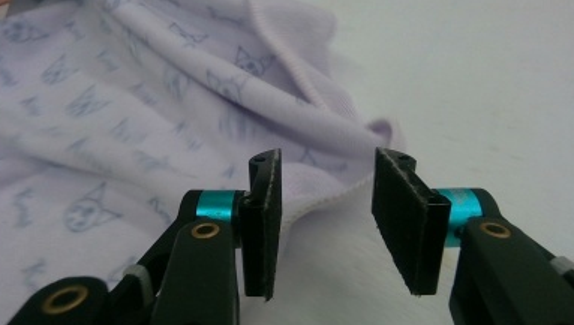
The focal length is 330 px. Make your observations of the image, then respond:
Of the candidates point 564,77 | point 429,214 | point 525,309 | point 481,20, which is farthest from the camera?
point 481,20

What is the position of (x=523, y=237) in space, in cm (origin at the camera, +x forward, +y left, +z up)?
(6.4, -4.8, -1.5)

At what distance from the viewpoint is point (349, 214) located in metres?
0.15

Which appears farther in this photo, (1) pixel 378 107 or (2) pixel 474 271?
(1) pixel 378 107

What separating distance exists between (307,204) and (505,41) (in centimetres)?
21.2

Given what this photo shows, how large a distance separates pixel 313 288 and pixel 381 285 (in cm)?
2.8

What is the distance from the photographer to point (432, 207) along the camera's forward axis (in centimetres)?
7.1

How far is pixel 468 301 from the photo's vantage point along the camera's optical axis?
0.07 m

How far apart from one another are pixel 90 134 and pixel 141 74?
0.178 feet

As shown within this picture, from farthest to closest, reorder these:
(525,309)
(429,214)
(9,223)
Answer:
(9,223)
(429,214)
(525,309)

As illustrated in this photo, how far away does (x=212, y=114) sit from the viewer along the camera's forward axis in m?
0.20

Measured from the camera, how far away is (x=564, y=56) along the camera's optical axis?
223mm

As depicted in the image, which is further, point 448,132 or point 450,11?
point 450,11

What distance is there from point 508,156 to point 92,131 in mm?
236

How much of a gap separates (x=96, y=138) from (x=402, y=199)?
0.18m

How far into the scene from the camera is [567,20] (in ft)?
0.83

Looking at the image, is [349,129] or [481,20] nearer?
[349,129]

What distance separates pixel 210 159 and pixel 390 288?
11.0cm

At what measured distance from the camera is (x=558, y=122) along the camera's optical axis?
183 mm

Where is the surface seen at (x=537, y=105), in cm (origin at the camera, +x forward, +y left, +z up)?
(19.3, -15.3, 3.5)

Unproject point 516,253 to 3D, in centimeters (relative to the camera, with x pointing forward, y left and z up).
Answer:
(6.0, -4.3, -1.7)

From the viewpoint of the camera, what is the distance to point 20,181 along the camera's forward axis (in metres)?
0.18

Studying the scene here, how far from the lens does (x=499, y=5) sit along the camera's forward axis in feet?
0.91
